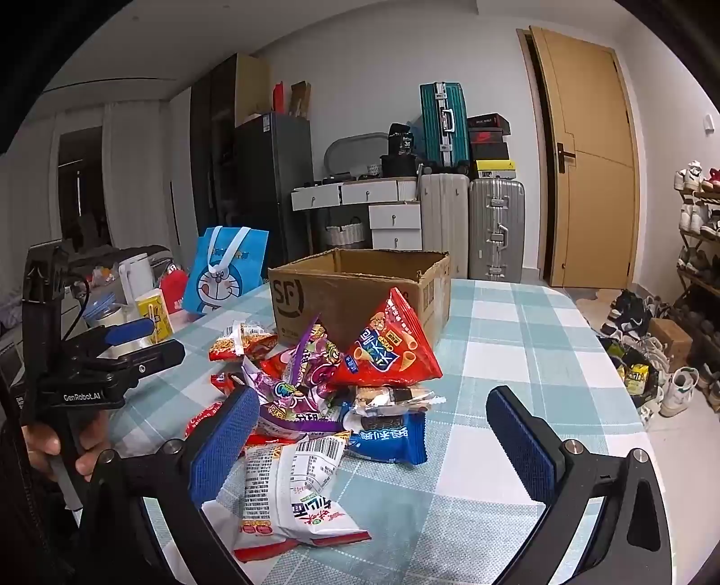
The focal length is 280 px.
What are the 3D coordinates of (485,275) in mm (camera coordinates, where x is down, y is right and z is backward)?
(-296, 906, -2102)

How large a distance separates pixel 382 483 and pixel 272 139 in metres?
2.94

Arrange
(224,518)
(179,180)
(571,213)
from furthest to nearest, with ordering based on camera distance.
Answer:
1. (179,180)
2. (571,213)
3. (224,518)

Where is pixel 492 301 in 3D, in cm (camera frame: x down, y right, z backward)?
(-2.0, 23.8, -52.1)

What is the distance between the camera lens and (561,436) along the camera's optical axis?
204 millimetres

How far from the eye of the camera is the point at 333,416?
265 mm

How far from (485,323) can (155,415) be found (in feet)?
1.67

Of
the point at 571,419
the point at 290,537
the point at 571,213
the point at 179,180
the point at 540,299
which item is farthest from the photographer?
the point at 179,180

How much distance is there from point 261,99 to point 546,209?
145.71 inches

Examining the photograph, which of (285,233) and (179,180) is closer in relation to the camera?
(285,233)

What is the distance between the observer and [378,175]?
7.563 ft

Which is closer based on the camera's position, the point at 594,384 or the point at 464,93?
the point at 594,384

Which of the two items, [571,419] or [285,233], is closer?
[571,419]

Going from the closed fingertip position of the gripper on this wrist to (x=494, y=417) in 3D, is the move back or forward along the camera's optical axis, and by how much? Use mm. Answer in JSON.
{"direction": "back", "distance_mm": 32}

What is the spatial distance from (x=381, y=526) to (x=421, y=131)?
8.584ft

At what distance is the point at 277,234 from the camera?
256.9 centimetres

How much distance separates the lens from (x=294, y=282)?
33.2 cm

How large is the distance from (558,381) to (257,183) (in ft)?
9.81

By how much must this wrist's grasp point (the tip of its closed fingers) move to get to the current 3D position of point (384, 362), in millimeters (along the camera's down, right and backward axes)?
(9, 9, -120)

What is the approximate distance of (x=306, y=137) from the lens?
2723 mm

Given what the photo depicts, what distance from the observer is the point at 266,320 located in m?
0.51

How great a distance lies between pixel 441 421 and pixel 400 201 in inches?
85.27

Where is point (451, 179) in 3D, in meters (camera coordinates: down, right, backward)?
(-1.036, 0.610, -1.935)

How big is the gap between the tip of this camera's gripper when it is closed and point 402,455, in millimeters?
116

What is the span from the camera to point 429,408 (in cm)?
22.2

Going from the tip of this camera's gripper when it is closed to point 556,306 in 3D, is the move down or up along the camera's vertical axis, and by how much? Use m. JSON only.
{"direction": "up", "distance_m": 0.048}

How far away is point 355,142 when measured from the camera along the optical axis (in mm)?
2522
